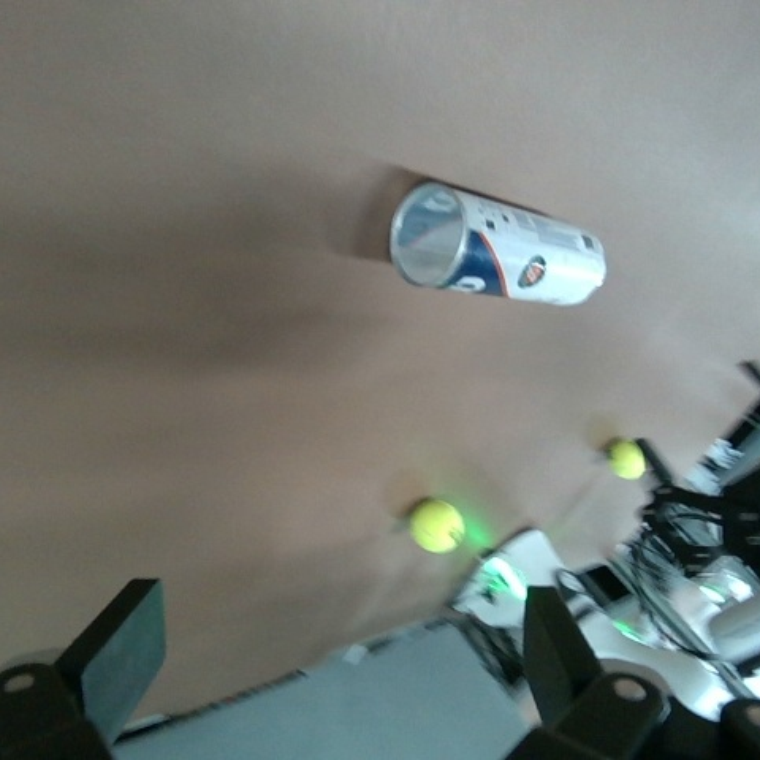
Q: How wide does the can measure?
A: approx. 7.1 cm
Q: Depth reading at the can?
A: approx. 46.9 cm
